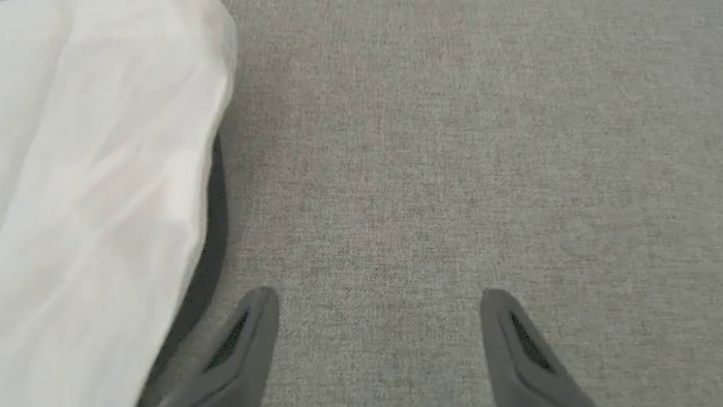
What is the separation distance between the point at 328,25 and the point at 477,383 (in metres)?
0.157

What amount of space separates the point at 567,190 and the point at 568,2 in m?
0.110

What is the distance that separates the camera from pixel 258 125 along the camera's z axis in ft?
0.623

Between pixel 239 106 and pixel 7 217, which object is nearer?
pixel 7 217

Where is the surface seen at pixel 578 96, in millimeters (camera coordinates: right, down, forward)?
(89, -44, 208)

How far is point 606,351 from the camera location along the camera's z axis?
15.3 cm

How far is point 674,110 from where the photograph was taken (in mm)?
209

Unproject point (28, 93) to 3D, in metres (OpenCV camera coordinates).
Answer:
(-0.107, -0.035, 0.167)

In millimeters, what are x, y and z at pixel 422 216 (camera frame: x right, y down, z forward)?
(21, 5, 173)

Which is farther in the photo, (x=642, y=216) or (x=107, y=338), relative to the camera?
(x=642, y=216)

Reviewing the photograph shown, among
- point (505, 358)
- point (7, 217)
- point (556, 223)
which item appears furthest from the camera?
point (556, 223)

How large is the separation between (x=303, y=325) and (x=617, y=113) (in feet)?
0.498

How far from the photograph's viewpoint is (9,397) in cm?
12.7

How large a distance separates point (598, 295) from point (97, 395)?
0.149 meters

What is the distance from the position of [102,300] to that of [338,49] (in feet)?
0.434

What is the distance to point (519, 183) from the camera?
0.183 meters

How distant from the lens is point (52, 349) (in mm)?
132

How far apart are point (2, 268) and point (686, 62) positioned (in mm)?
274

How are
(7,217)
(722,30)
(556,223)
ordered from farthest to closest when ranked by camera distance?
(722,30) → (556,223) → (7,217)

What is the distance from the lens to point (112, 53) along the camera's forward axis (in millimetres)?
167

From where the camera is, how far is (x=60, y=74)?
0.168 m

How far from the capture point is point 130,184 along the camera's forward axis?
5.93 inches

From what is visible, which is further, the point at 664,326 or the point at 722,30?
the point at 722,30
